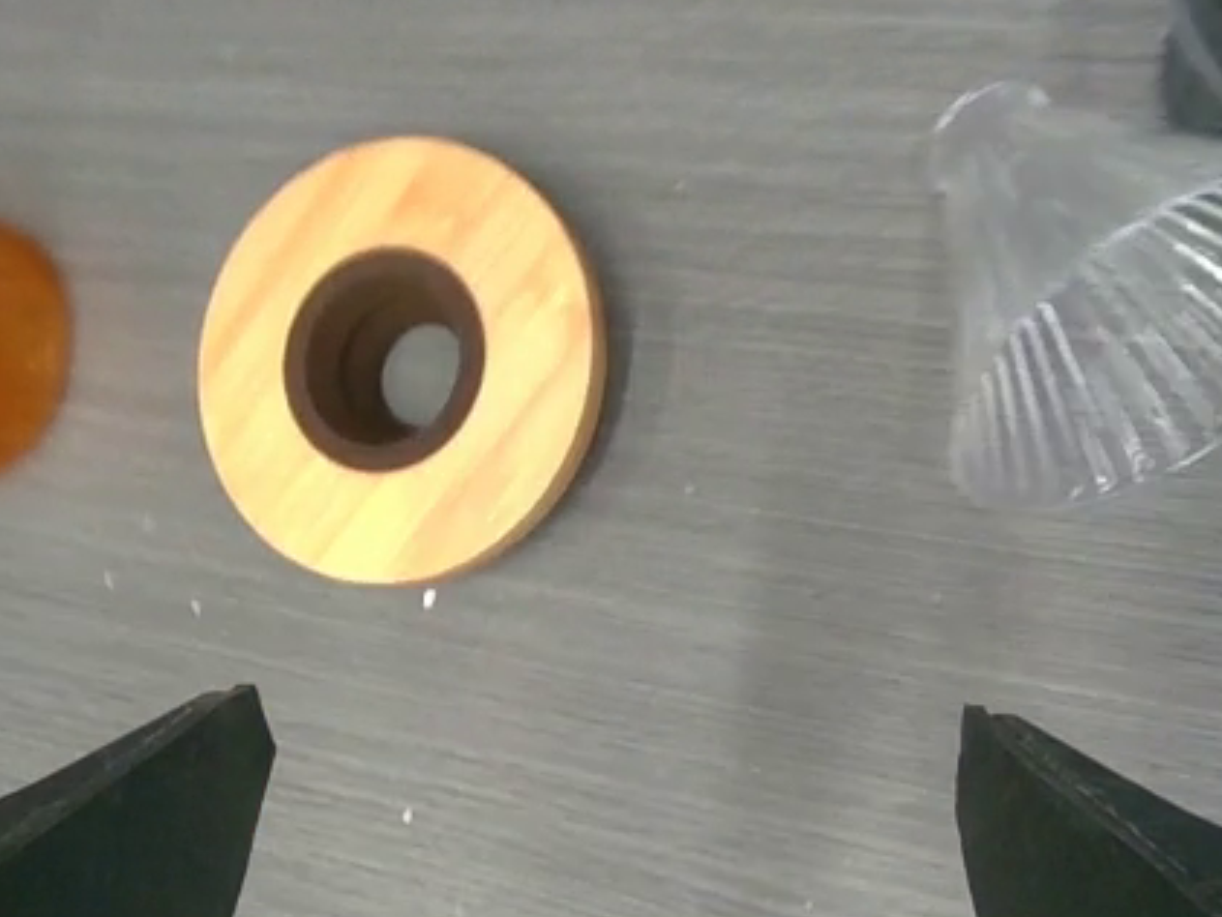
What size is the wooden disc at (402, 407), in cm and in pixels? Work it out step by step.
Physical span: about 12.0 cm
Edge pixels: (402, 137), (402, 581)
Apparent span = 581 - 137 = 444 px
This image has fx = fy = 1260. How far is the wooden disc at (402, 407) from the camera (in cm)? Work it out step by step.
Distance = focal length * physical span / apparent span = 1260 * 12.0 / 444 = 34.1 cm
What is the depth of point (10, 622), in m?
0.412
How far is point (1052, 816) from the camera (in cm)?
11.6
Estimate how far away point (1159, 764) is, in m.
0.296
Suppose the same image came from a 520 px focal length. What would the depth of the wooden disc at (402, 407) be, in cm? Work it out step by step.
Distance = focal length * physical span / apparent span = 520 * 12.0 / 444 = 14.1 cm
